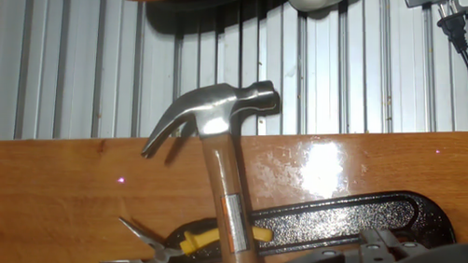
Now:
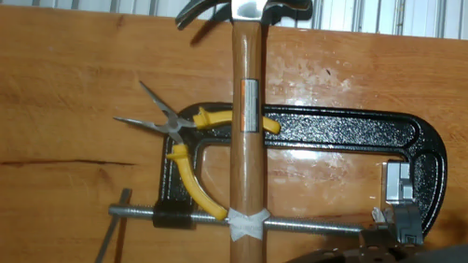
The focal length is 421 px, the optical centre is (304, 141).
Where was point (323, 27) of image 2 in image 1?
[309, 130]
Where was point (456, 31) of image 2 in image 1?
[449, 121]
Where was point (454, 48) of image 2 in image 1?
[449, 141]
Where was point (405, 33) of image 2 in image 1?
[395, 127]
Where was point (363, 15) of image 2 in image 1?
[349, 112]
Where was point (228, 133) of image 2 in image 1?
[220, 252]
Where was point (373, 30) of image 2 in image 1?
[361, 127]
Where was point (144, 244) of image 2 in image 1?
out of view
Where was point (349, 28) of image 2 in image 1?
[336, 128]
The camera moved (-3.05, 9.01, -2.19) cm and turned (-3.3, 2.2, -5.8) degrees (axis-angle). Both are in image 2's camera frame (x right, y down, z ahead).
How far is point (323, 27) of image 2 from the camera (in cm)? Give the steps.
In image 1: (309, 130)
Lens distortion: small
Corrected for the turn = (309, 130) rotated by (3.3, -2.2, 5.8) degrees = (295, 105)
Parallax in y = 105 - 27 = 78 px
Pixels from centre = 105 - 141 = -36 px
Depth = (focal length * move down - pixels from centre * move ahead) / parallax = (421 * 9.01 - (-36) * (-2.19)) / 78 = (3793.21 - 78.84) / 78 = 3714.37 / 78 = 47.6 cm
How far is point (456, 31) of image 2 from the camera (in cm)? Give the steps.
In image 1: (449, 121)
Lens distortion: small
Corrected for the turn = (449, 121) rotated by (3.3, -2.2, 5.8) degrees = (434, 111)
Parallax in y = 111 - 31 = 80 px
Pixels from centre = 111 - 141 = -30 px
Depth = (focal length * move down - pixels from centre * move ahead) / parallax = (421 * 9.01 - (-30) * (-2.19)) / 80 = (3793.21 - 65.7) / 80 = 3727.51 / 80 = 46.6 cm
